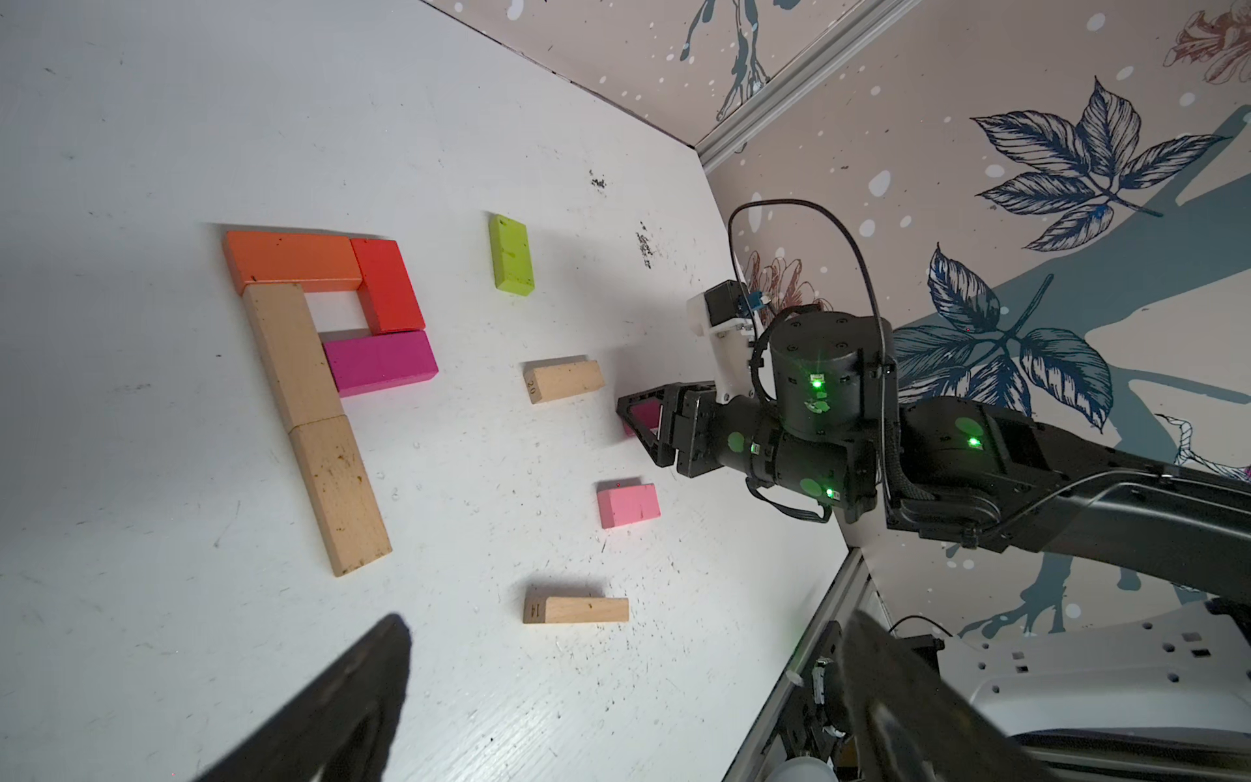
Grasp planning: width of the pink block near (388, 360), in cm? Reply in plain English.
The estimated width of the pink block near (388, 360) is 3.1 cm.
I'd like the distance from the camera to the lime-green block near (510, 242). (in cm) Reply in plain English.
The lime-green block near (510, 242) appears at a camera distance of 37.5 cm.
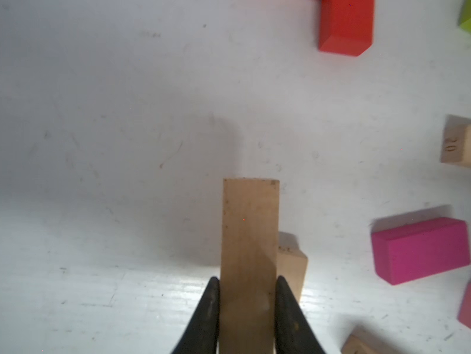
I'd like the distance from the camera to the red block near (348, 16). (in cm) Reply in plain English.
The red block near (348, 16) appears at a camera distance of 11.9 cm.
